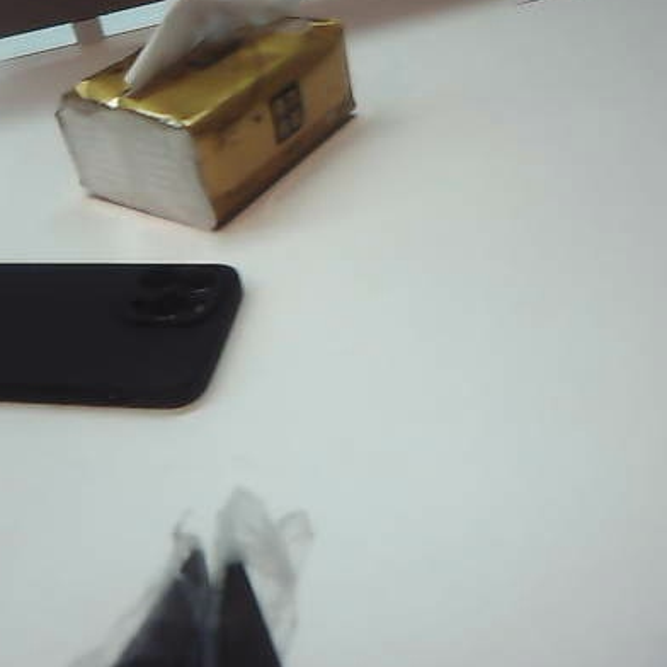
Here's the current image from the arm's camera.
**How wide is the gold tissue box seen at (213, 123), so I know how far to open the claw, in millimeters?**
77

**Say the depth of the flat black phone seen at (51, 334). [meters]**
0.321

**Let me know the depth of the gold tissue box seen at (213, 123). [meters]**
0.363

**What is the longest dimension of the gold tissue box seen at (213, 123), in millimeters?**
162

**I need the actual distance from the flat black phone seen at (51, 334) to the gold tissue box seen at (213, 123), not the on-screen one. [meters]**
0.122

